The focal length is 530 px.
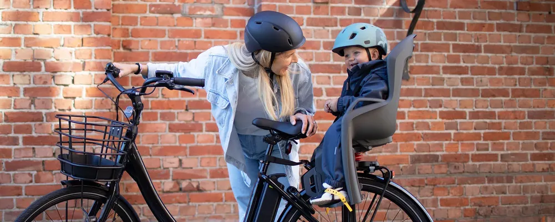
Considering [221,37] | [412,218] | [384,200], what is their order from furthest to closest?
1. [221,37]
2. [384,200]
3. [412,218]

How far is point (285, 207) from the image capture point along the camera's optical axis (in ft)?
8.06

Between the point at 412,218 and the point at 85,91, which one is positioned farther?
the point at 85,91

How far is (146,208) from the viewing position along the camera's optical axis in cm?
392

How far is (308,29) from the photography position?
158 inches

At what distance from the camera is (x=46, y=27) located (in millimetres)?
3684

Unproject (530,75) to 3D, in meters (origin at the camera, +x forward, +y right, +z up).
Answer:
(4.32, 2.09, 0.29)

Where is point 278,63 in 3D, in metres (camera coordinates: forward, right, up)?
(2.47, 0.01, 0.22)

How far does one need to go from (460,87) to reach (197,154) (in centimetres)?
216

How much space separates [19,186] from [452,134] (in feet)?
10.8

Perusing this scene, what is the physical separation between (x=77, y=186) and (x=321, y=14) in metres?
2.36

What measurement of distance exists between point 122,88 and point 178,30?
165 cm

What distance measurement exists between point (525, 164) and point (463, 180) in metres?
0.56

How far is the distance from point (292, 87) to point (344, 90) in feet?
0.88

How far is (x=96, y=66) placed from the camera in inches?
147

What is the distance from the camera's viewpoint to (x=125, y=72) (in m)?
2.48

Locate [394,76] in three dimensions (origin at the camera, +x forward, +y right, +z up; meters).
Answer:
(2.24, 0.50, 0.15)

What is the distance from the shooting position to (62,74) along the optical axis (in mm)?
3703

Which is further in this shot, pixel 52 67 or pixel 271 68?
pixel 52 67

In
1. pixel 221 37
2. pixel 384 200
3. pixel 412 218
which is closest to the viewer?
pixel 412 218

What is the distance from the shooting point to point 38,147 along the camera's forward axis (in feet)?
12.2

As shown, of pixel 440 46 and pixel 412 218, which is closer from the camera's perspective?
pixel 412 218

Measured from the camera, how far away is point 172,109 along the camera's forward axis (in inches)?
156
